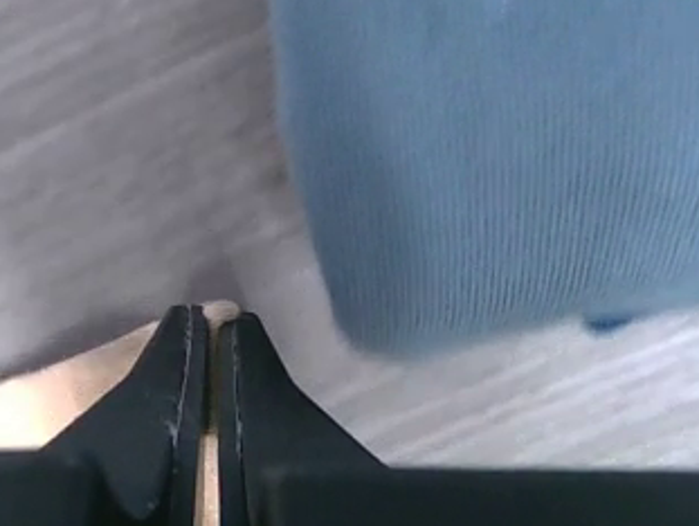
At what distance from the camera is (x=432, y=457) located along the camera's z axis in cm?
15.8

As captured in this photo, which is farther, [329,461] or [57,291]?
[57,291]

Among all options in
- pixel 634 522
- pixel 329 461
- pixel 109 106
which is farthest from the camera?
pixel 109 106

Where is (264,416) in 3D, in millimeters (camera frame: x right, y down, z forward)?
(-10, 17, 97)

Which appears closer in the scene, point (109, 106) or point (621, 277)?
point (621, 277)

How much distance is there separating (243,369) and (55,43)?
0.066 metres

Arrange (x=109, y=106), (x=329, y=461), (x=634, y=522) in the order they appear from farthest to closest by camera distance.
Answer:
(x=109, y=106) → (x=329, y=461) → (x=634, y=522)

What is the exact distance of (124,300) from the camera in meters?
0.149

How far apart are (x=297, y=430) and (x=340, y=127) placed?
1.27 inches

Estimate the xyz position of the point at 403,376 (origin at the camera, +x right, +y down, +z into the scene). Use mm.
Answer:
(9, 19, 155)

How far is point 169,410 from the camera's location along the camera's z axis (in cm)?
9.8

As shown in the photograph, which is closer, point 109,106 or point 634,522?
point 634,522

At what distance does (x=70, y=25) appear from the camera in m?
0.139

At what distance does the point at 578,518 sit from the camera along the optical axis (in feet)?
0.117

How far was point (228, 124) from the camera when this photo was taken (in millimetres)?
144

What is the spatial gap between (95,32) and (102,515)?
0.114m

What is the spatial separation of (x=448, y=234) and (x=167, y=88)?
0.072 metres

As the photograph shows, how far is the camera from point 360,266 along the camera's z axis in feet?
0.299

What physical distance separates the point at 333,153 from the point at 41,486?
0.186ft

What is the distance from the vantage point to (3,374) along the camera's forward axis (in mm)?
150

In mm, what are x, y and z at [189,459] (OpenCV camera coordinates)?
(-16, 19, 86)

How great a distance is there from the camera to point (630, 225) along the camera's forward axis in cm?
9.0

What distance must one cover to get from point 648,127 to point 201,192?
0.080 metres
